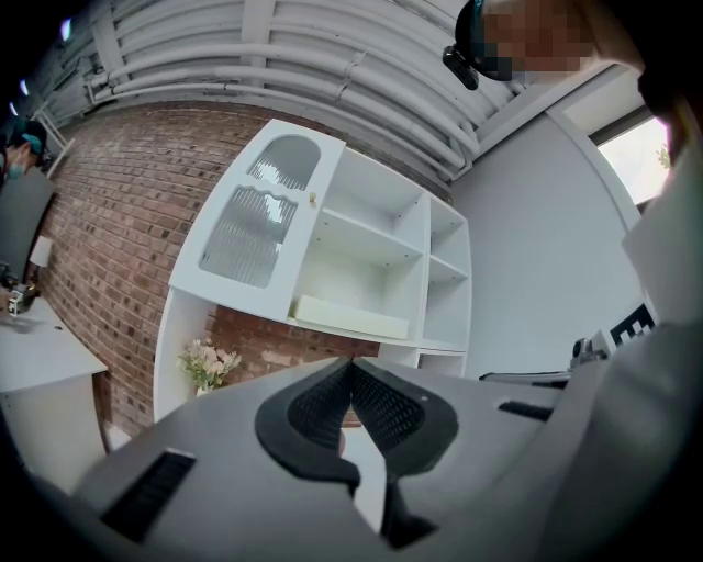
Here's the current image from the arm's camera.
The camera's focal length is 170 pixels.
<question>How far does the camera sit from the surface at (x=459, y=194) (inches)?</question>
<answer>Close to 50.7 in.</answer>
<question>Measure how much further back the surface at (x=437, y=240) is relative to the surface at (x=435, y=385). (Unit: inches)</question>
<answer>Just about 33.8 in.</answer>
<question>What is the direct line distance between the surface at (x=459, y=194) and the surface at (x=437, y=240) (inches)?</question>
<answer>Roughly 32.2 in in a straight line.</answer>
